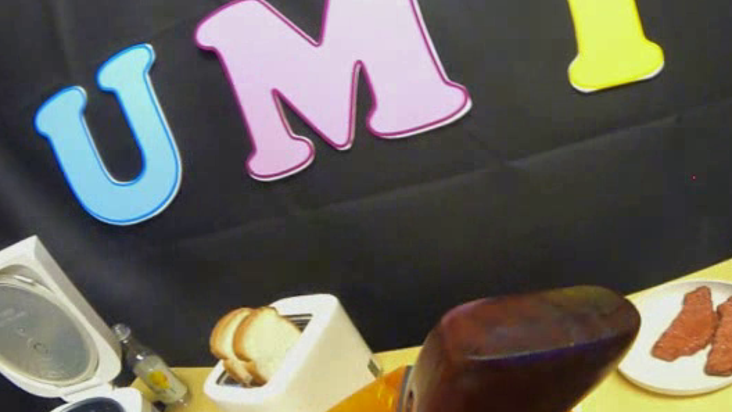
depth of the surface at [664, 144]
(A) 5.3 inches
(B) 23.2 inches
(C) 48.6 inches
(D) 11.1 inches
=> B
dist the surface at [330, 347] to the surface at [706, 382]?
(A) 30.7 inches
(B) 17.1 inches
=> B
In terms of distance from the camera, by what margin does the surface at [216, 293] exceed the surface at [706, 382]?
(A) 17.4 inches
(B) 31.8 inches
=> A
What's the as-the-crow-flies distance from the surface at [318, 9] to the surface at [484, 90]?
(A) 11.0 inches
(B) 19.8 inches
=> A
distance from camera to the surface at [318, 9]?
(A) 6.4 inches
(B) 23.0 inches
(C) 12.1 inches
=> B
